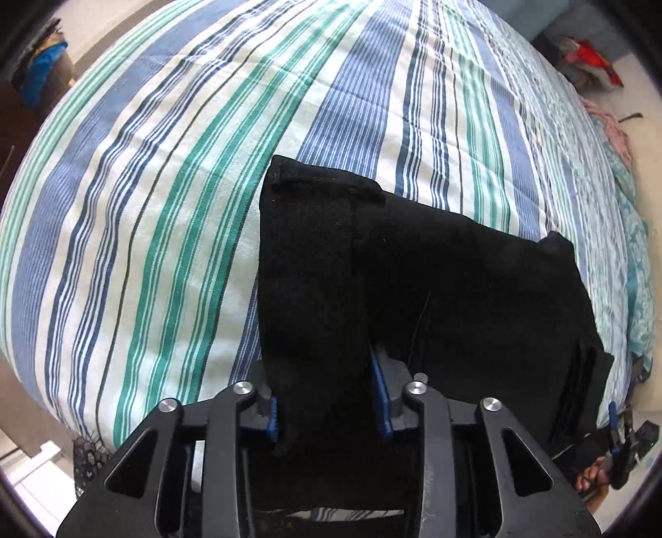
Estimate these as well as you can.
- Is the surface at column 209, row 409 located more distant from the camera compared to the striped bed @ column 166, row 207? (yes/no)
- no
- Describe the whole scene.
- A wide-angle view looks down on a bed with a white, blue and green striped cover, where a folded black cloth item lies by the dark jaws of a gripper. Teal and pink fabrics are bunched along the right side, and part of a hand and another black and blue device show at the lower right.
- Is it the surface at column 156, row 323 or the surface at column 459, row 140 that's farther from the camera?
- I'd go with the surface at column 459, row 140.
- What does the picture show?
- A gripper is at a folded black cloth item, possibly a garment, lying on a striped bed.
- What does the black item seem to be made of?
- Fabric
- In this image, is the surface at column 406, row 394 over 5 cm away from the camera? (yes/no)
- yes
